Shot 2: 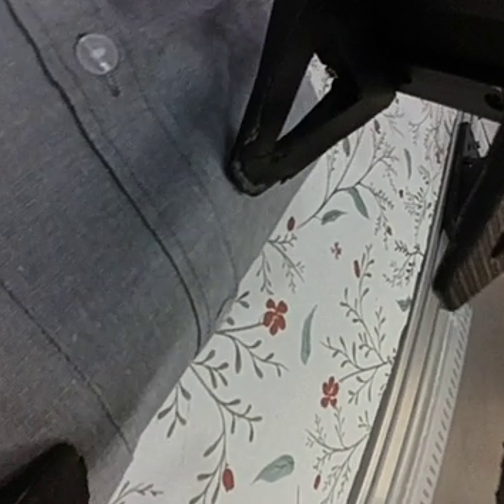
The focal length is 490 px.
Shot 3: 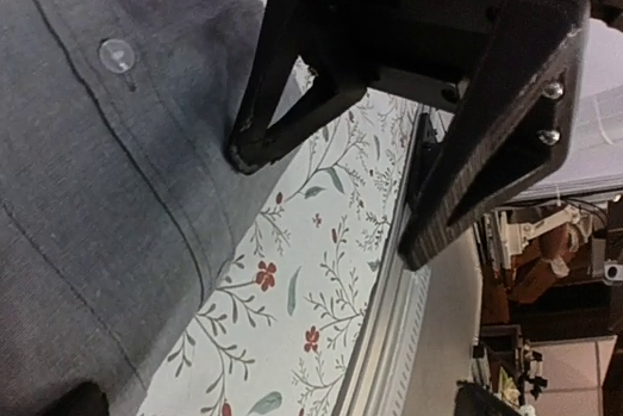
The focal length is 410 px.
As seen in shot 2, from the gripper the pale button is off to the left.
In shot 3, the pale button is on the left.
